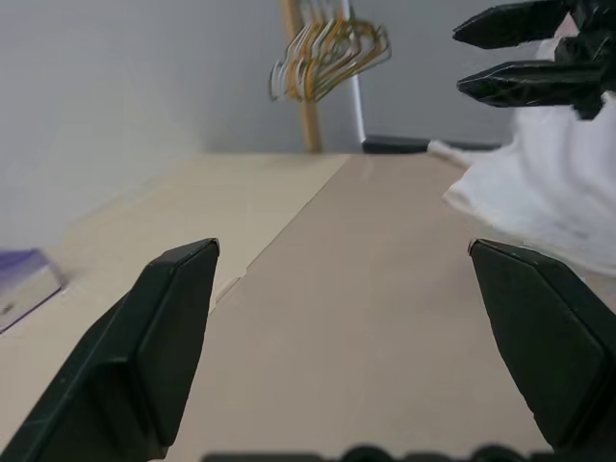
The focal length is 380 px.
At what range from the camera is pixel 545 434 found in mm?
72

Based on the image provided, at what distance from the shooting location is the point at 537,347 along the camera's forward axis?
7.5 cm

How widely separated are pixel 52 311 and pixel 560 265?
521 millimetres

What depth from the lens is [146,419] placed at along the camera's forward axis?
2.57 inches

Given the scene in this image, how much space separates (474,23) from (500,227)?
0.787ft

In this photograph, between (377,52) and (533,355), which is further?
(377,52)

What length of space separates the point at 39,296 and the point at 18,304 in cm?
2.3

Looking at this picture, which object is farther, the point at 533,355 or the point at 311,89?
the point at 311,89

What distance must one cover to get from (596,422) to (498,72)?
0.217 meters

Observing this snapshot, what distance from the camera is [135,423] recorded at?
0.064 m

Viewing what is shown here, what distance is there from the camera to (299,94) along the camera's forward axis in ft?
2.089

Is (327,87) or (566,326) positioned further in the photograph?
(327,87)

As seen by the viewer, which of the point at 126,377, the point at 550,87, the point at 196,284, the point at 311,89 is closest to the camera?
the point at 126,377

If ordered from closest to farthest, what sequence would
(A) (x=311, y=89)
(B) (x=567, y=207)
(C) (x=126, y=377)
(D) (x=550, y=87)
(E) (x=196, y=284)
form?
(C) (x=126, y=377), (E) (x=196, y=284), (D) (x=550, y=87), (B) (x=567, y=207), (A) (x=311, y=89)

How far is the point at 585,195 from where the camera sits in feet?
1.460

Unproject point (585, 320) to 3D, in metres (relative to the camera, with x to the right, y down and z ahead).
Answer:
(0.048, 0.015, 0.064)

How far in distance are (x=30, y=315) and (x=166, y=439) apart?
483 mm

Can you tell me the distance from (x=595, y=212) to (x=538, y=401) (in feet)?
1.463

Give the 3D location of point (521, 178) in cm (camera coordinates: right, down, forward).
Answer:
(28.6, -7.2, 49.5)

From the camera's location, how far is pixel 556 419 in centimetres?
6.9

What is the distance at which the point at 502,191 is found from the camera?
49.3cm

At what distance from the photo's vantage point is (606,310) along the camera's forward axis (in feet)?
0.215

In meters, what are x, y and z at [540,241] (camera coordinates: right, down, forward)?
(0.249, 0.009, 0.396)
